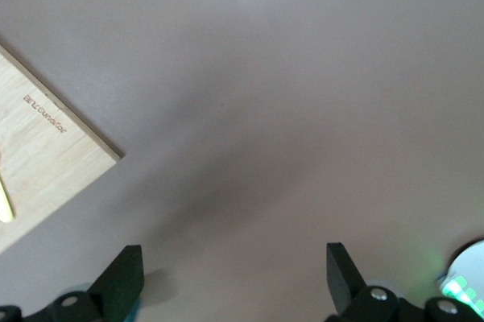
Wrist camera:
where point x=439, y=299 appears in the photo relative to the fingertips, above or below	below
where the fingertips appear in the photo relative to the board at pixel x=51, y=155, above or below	below
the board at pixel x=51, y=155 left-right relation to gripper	left
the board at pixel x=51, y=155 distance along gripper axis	0.314 m
